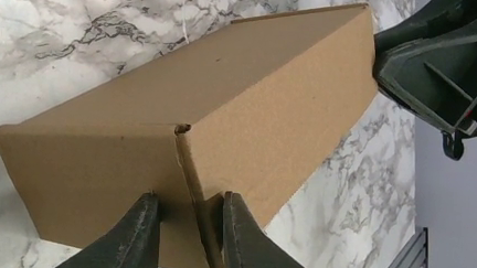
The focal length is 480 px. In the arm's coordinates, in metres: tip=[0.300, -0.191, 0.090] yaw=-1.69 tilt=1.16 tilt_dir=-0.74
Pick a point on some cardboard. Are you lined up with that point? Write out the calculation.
Cardboard: at (225, 119)
Going straight down, the gripper lands at: (31, 184)
Gap right in the image ~ 0.005 m
Gap up in the image ~ 0.026 m
Image right, in the arm's axes = (cos(yaw), sin(yaw)) = (cos(-1.69), sin(-1.69)) = (-0.119, -0.993)
Image up, in the arm's axes = (-sin(yaw), cos(yaw)) = (0.993, -0.119)
Move = gap right * image right + gap up * image up = 0.005 * (-0.119, -0.993) + 0.026 * (0.993, -0.119) = (0.025, -0.008) m
Target = tip + move = (0.300, -0.191) + (0.025, -0.008) = (0.325, -0.199) m
Distance to move = sqrt(0.025**2 + (-0.008)**2) = 0.026 m
Lined up (within 0.02 m)? 0.026 >= 0.02, so no
